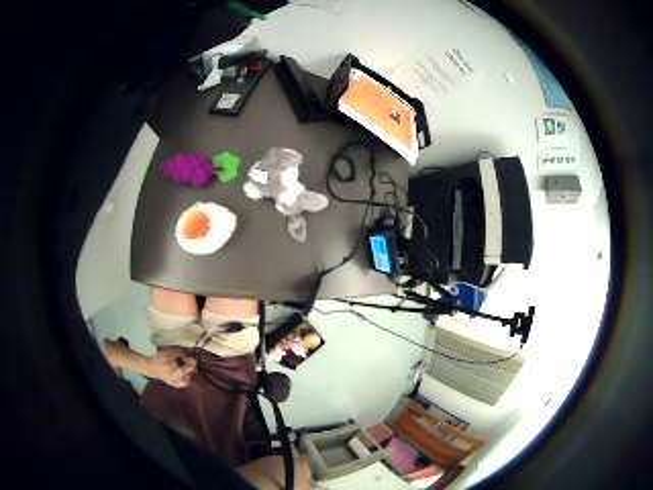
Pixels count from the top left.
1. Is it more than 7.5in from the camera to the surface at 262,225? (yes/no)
yes
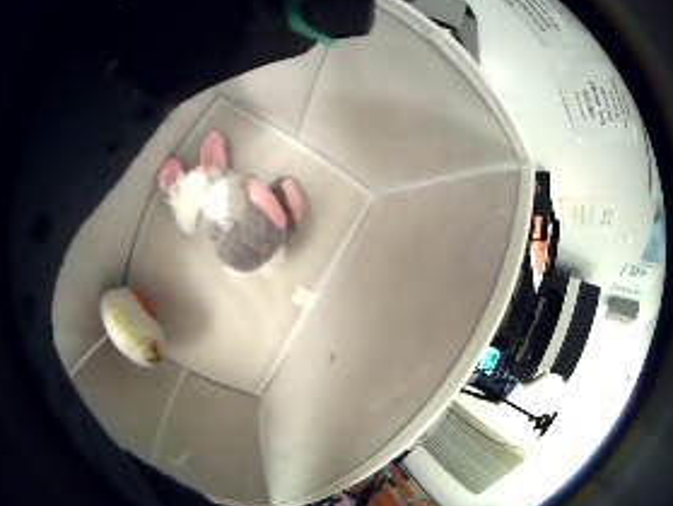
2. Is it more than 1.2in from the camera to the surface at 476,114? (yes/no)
yes
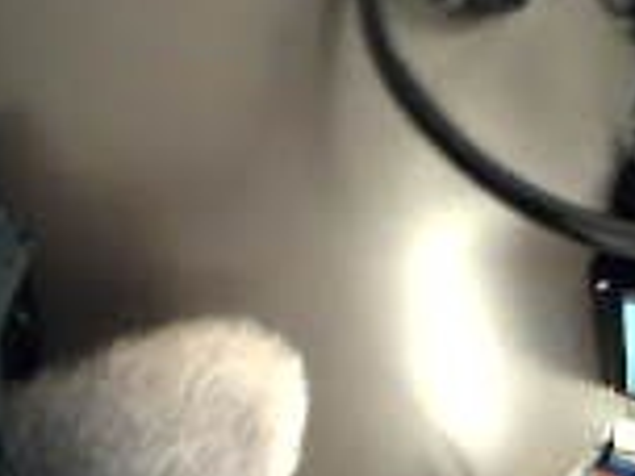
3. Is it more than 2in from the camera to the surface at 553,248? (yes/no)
yes
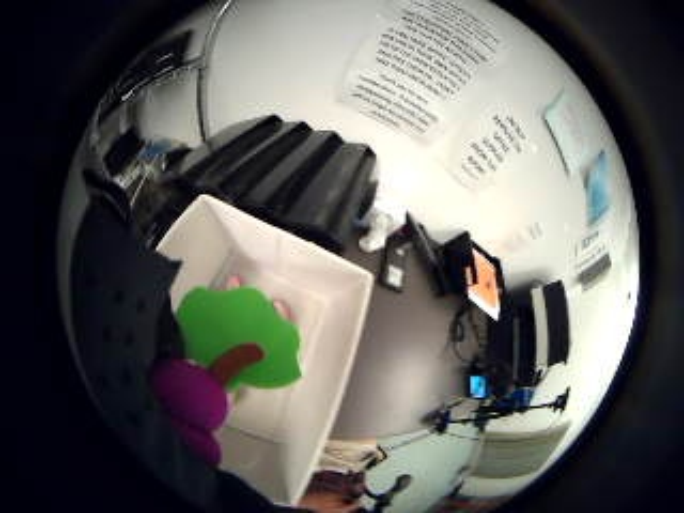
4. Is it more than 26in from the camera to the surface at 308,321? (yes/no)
no
